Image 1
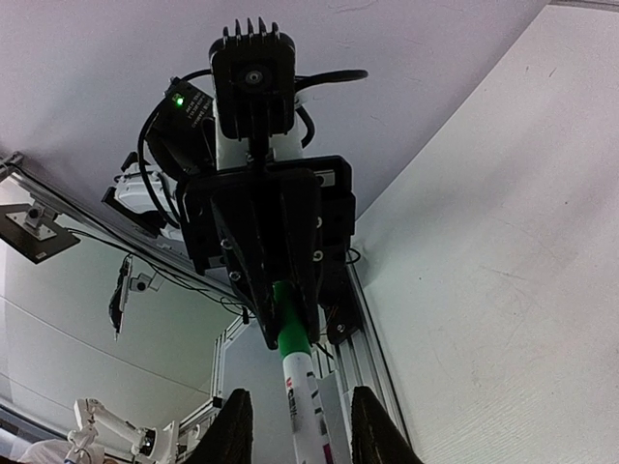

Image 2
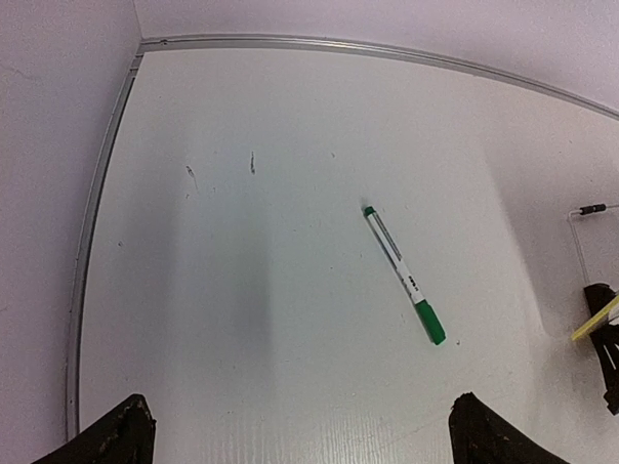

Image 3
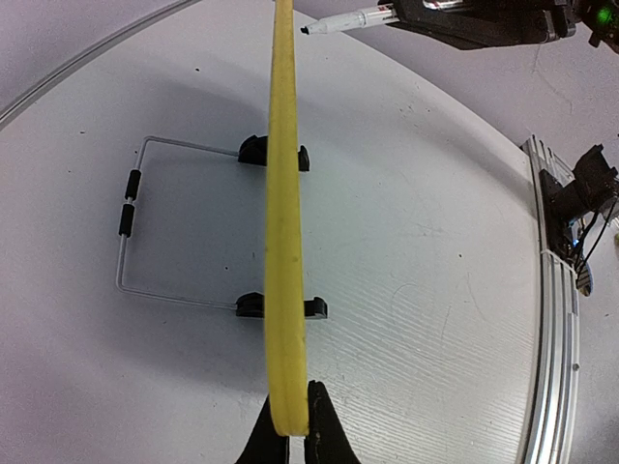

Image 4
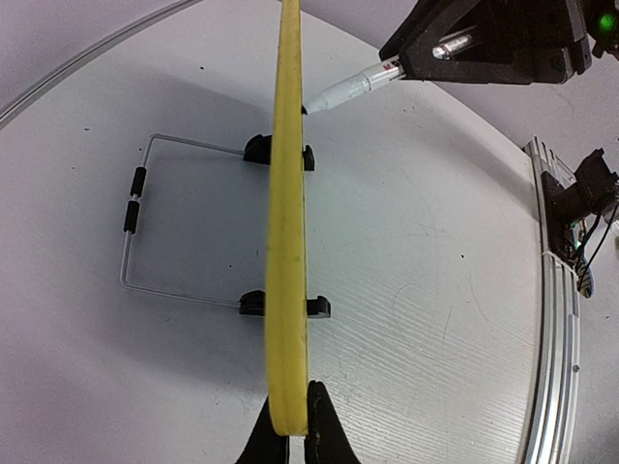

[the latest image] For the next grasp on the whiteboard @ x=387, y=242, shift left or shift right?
right
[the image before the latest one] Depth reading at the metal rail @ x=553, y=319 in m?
0.352 m
